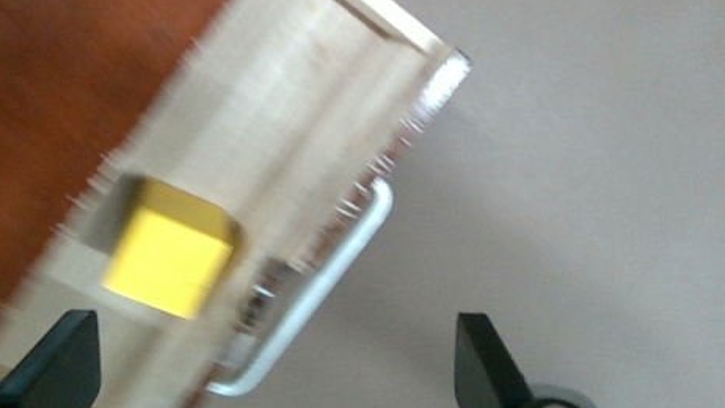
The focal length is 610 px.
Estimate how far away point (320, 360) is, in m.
0.55
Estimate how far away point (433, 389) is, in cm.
57.7
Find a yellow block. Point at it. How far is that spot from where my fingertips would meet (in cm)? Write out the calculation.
Where the fingertips would meet: pixel (277, 345), depth ≈ 16.4 cm
Yellow block: pixel (176, 245), depth ≈ 32.6 cm
Forward = object depth − fingertip depth = 32.6 − 16.4 = 16.2 cm
Right of the fingertips ≈ -6.4 cm
Down from the fingertips ≈ 0.8 cm
Total distance = √(forward² + right² + down²) = √(16.2² + (-6.4)² + 0.8²) = 17.4 cm
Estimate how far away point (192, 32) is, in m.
0.26
